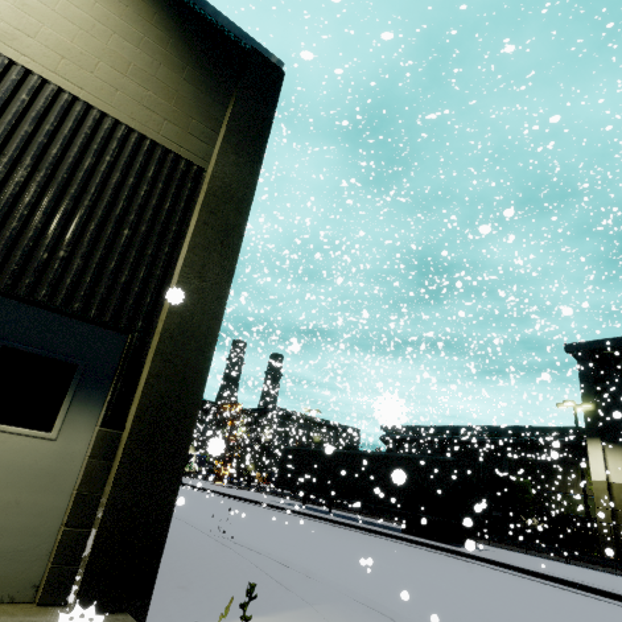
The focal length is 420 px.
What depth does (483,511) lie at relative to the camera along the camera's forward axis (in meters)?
20.1

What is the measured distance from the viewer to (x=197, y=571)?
7.05 m

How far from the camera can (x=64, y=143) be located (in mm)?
4641

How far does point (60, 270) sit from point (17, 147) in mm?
1394

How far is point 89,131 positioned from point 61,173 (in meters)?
0.68

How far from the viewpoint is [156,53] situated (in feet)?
18.4

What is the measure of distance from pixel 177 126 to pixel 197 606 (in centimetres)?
605

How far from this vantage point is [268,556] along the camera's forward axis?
30.5ft

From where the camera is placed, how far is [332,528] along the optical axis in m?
21.4

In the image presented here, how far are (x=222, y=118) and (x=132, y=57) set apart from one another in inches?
54.4

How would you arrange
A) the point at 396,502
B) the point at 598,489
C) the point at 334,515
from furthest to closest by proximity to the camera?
the point at 598,489 > the point at 334,515 > the point at 396,502

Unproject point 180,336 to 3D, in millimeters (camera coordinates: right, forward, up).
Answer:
(-1515, 4906, -261)

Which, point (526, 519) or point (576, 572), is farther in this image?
point (526, 519)

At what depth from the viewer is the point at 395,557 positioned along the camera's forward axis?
14.9 metres

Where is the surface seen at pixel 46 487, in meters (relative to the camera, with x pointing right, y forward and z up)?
(-2.52, 4.16, -1.66)

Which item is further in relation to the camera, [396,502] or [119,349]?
[396,502]

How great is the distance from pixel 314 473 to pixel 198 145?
85.8 feet

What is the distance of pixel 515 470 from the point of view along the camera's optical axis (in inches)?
1574

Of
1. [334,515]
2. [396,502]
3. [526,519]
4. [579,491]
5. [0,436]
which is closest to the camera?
[0,436]

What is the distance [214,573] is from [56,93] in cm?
723

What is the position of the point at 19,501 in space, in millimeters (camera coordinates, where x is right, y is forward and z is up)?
(-2679, 4015, -1715)

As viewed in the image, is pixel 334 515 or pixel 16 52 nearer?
pixel 16 52

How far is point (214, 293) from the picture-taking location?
5.28m
